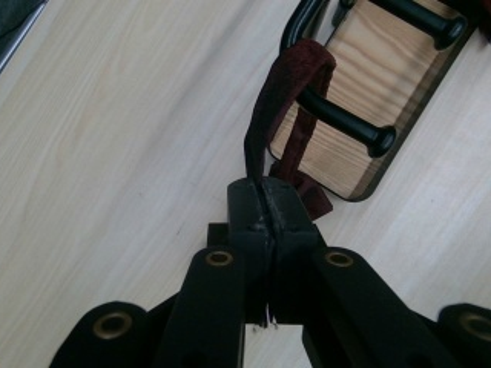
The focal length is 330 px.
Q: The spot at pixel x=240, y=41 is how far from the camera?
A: Around 32.1 cm.
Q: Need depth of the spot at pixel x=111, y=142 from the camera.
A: Around 32.5 cm.
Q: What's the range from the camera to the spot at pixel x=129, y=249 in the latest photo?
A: Around 31.8 cm.
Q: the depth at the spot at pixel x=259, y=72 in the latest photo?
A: Around 31.8 cm.
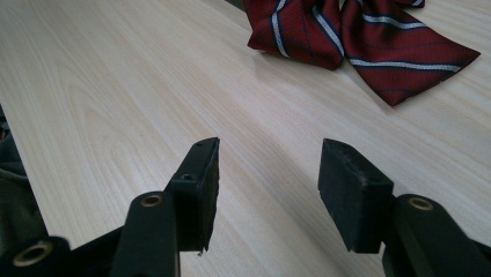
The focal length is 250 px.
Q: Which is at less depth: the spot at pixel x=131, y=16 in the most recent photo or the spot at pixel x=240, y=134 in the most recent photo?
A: The spot at pixel x=240, y=134 in the most recent photo.
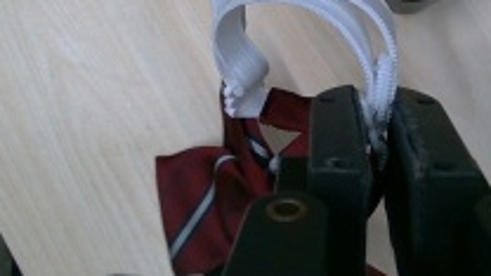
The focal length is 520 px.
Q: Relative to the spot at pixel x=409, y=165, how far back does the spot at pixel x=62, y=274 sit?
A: Around 20.5 cm.
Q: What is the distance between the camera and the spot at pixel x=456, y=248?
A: Around 7.4 cm.
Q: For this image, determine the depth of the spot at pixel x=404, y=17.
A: Around 25.3 cm.
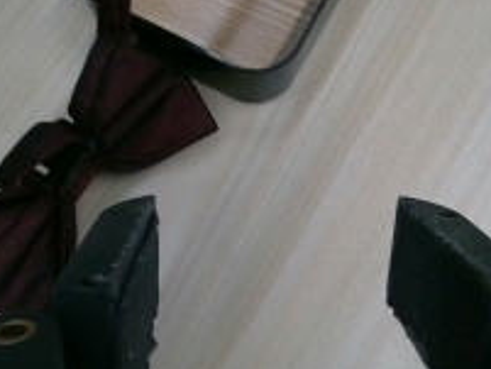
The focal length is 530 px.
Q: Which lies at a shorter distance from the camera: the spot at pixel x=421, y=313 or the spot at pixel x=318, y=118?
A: The spot at pixel x=421, y=313.
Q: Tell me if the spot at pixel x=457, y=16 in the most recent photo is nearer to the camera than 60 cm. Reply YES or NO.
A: YES.
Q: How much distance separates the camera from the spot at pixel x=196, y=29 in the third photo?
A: Around 27.2 cm.
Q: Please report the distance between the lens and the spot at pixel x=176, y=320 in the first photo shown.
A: Around 5.5 cm.
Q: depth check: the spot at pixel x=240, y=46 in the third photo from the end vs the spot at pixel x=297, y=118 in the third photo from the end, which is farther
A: The spot at pixel x=240, y=46 in the third photo from the end.
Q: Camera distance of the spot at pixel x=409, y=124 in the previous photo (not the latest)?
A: Around 8.9 cm.
